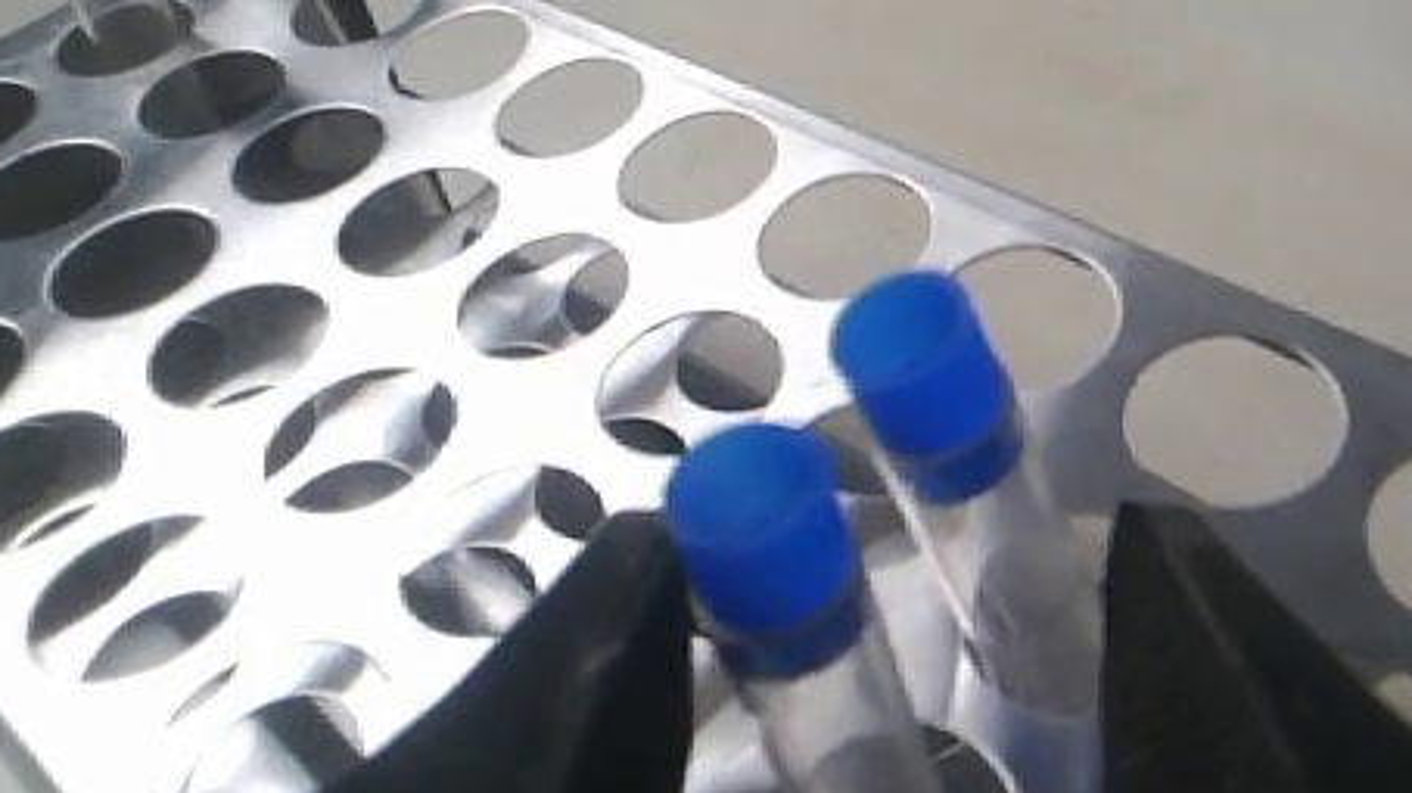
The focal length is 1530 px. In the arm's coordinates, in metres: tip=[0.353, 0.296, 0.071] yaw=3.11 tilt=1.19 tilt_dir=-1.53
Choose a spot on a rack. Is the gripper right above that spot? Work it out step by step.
Rack: pixel (1357, 464)
Going straight down, the gripper lands at: (935, 725)
Error right in the picture: about 0.040 m
Error up in the picture: about 0.022 m
Picture right, in the arm's axes = (cos(yaw), sin(yaw)) = (cos(3.11), sin(3.11)) = (-1.000, 0.032)
Picture up, in the arm's axes = (-sin(yaw), cos(yaw)) = (-0.032, -1.000)
Move = error right * picture right + error up * picture up = 0.040 * (-1.000, 0.032) + 0.022 * (-0.032, -1.000) = (-0.041, -0.021) m
New position = tip + move = (0.353, 0.296) + (-0.041, -0.021) = (0.312, 0.275) m
Distance to move = sqrt((-0.041)^2 + (-0.021)^2) = 0.046 m
Lined up (within 0.02 m)? 0.046 >= 0.02, so no
